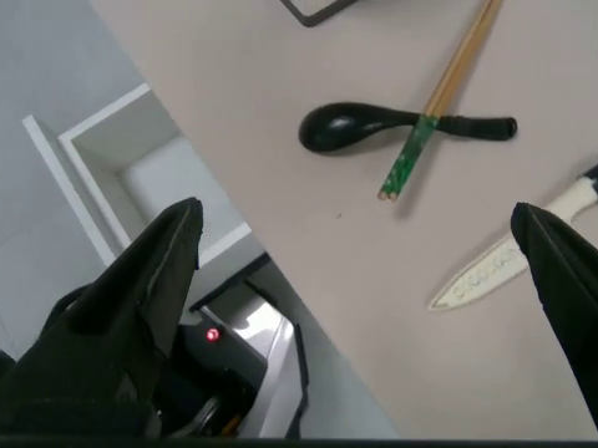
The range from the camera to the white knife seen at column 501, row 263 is 31.1 centimeters.
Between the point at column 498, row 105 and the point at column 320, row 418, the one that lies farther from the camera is the point at column 320, row 418.
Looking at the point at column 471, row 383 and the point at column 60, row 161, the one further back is the point at column 60, row 161.
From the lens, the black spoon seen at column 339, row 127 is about 32.6 centimeters away.
